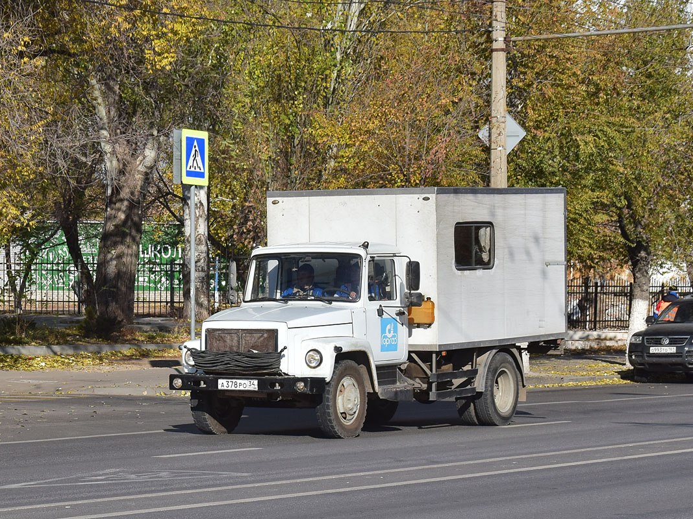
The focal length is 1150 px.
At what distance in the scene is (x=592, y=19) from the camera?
26.0 metres

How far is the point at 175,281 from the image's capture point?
48.6 metres

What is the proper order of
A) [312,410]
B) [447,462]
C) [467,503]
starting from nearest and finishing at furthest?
[467,503]
[447,462]
[312,410]

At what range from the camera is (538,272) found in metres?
15.7

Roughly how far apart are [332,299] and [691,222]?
17.3m

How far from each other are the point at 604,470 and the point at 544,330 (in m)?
5.10

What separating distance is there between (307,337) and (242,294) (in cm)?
203

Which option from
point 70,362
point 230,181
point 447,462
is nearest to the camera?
point 447,462

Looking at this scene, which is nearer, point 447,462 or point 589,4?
point 447,462

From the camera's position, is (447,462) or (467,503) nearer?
(467,503)

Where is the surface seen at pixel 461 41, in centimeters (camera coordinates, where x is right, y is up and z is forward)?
(248, 471, 2478)

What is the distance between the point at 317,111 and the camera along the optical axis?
923 inches

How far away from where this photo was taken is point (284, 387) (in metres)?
12.3

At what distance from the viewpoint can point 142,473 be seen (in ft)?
34.0

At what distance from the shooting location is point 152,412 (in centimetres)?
1621

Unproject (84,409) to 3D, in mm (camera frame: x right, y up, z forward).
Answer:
(-3738, -2138, 16425)

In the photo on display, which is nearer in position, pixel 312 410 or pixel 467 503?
pixel 467 503

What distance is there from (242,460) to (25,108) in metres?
10.3

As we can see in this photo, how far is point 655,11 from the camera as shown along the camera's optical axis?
27666mm

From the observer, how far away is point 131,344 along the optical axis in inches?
1040

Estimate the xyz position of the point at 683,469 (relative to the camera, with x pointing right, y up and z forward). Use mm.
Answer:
(3209, -2000, 10943)

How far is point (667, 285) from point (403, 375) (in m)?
30.5

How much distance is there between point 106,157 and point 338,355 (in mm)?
15407
